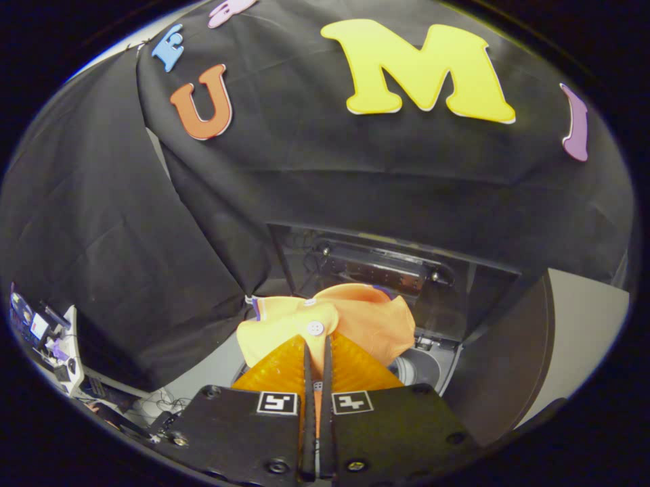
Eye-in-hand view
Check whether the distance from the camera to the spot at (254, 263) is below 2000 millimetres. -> yes
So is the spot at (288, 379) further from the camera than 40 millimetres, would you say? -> yes
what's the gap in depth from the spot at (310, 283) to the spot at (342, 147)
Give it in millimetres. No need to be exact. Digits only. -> 112
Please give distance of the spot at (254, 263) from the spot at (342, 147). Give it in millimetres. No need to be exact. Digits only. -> 877
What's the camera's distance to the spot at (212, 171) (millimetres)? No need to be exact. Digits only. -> 710
